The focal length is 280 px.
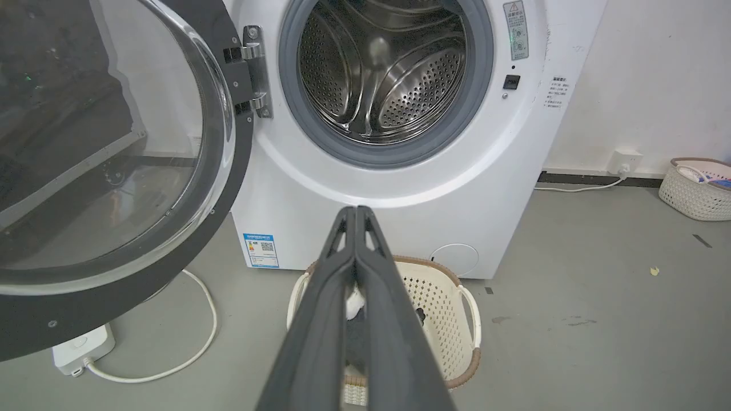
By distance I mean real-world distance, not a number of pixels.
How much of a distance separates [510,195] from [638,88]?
85.8 cm

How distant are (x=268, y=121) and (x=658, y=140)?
141.4cm

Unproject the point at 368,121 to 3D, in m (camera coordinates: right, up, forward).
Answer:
(0.014, 0.239, 0.873)

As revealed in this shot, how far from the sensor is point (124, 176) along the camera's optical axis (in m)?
0.327

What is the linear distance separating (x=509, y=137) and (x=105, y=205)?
591 millimetres

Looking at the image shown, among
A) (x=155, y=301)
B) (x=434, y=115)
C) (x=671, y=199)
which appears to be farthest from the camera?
(x=671, y=199)

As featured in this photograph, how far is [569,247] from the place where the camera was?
2.736 feet

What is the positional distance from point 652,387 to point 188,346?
36.68 inches

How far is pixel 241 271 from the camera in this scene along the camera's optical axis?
72.6 cm

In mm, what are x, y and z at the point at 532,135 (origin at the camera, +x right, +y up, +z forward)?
(290, 108, 474)

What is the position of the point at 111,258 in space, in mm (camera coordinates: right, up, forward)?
(-269, -64, 288)

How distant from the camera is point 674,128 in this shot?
0.987 meters

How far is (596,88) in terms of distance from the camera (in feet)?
3.052

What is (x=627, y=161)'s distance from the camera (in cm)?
104.0

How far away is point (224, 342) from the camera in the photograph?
570 mm

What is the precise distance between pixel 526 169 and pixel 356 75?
1.709 feet

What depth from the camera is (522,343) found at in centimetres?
58.6

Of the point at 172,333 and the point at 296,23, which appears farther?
the point at 172,333

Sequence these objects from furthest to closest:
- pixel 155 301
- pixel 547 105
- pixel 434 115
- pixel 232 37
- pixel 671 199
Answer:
pixel 671 199, pixel 155 301, pixel 434 115, pixel 547 105, pixel 232 37

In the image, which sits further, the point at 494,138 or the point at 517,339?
the point at 517,339

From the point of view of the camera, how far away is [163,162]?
1.168 ft

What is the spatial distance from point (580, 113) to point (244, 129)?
1132 mm

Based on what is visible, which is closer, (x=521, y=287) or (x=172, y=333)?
(x=172, y=333)
